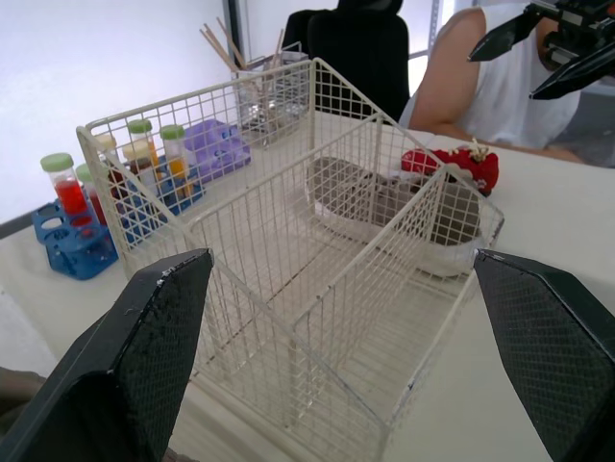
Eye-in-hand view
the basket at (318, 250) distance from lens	18.6 inches.
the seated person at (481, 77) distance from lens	33.5 inches.
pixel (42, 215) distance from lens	19.0 inches.
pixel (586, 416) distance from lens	2.4 inches.
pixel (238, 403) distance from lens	12.7 inches.
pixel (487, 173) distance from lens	22.5 inches.
